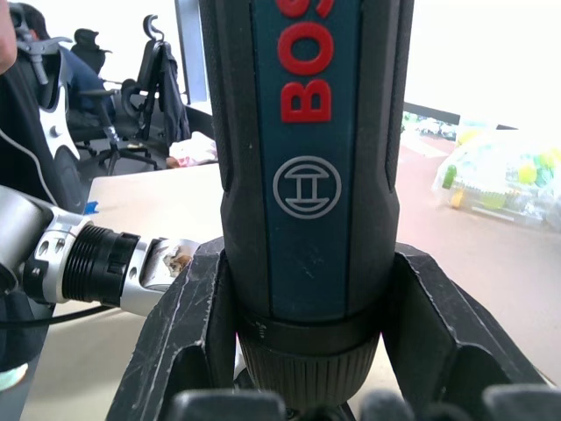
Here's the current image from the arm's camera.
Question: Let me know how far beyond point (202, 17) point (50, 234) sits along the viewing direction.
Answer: Along the depth axis, point (50, 234) lies beyond point (202, 17) by 18.6 cm.

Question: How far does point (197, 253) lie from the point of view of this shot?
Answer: Point (197, 253) lies at roughly 7.7 cm from the camera.

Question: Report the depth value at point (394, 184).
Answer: The scene depth at point (394, 184) is 6.4 cm.

